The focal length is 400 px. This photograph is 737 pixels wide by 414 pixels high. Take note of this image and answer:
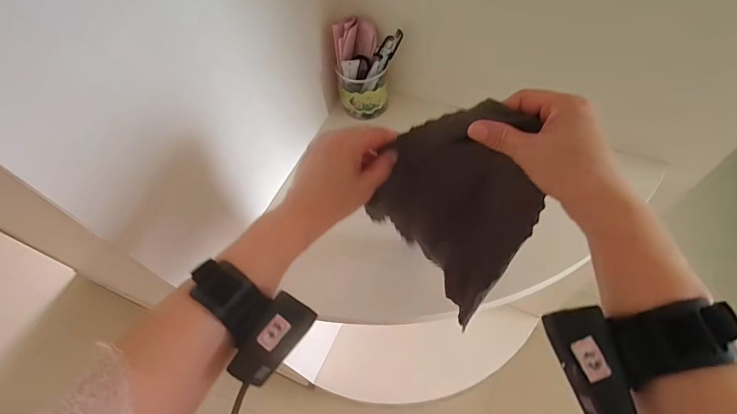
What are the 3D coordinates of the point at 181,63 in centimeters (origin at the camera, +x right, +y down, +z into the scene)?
(-21.9, -16.7, 46.3)

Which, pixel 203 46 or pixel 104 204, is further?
pixel 203 46

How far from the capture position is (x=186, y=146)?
0.485 metres

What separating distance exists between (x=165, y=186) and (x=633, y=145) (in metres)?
0.655

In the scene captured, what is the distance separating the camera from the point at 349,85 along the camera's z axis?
63.2 cm

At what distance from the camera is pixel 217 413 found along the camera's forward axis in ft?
3.999

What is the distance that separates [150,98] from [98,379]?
0.970 feet

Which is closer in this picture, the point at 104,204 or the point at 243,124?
the point at 104,204

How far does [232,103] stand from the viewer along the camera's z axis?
0.541 metres

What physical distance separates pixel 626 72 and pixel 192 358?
0.677m

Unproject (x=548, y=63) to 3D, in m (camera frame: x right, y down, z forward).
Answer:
(0.298, -0.238, 0.665)

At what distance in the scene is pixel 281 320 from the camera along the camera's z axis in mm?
292

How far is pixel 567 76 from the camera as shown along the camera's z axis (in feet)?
2.140

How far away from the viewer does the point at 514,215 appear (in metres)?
0.341

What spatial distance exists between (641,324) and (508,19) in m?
0.581

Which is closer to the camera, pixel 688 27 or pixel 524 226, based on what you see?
pixel 524 226

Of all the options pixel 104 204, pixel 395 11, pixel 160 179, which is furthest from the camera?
pixel 395 11

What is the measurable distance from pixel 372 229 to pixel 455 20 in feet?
1.268

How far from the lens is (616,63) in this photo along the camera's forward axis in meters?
0.606

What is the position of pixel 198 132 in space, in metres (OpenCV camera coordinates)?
(-0.214, -0.094, 0.497)

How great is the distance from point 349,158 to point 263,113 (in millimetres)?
300

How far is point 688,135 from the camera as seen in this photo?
1.776 ft

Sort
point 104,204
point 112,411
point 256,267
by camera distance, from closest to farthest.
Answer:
point 112,411
point 256,267
point 104,204
